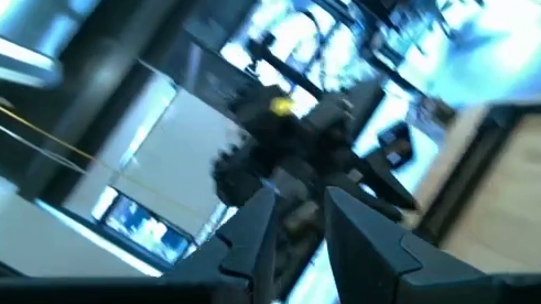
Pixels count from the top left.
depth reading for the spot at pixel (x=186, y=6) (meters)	3.2
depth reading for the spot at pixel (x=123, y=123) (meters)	3.3
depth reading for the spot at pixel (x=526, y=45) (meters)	2.3
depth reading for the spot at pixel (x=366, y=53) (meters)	2.4
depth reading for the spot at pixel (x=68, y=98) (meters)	3.2
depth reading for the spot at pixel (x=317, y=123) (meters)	0.4
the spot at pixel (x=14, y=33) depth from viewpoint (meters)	2.3
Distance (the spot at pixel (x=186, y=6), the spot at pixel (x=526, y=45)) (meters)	2.7
